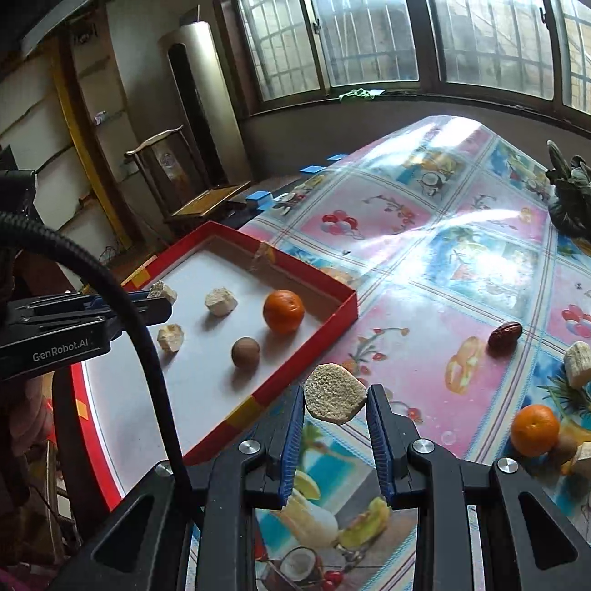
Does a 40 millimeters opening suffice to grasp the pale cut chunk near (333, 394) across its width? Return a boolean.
True
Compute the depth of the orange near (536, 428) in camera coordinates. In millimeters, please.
124 millimeters
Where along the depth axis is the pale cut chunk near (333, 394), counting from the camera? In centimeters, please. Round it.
12 centimeters
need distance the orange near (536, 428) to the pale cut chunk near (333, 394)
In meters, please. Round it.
0.12 meters
